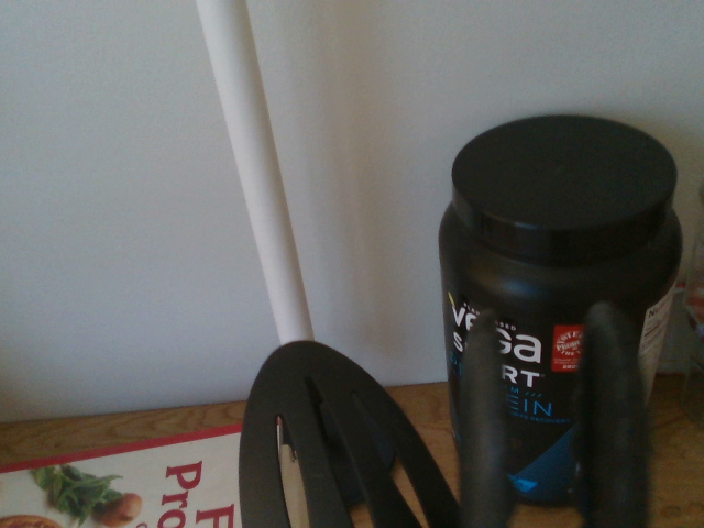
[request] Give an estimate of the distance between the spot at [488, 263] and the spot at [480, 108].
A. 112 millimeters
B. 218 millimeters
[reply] A. 112 millimeters
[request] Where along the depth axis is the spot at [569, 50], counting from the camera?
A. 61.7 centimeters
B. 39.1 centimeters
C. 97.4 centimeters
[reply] B. 39.1 centimeters
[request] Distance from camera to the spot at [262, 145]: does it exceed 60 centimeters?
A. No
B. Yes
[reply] A. No
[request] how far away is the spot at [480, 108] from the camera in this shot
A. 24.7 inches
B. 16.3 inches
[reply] B. 16.3 inches
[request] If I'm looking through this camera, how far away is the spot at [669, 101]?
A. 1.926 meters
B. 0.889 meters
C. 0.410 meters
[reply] C. 0.410 meters
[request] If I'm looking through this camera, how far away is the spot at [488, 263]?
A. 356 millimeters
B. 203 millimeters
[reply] A. 356 millimeters
